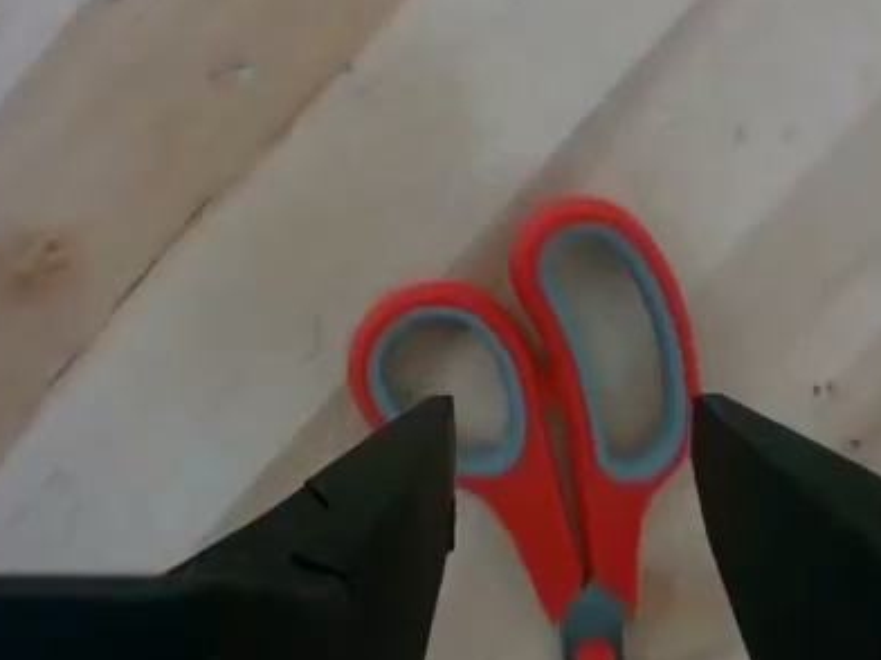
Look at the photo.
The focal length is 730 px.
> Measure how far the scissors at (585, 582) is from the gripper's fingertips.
8.8 cm
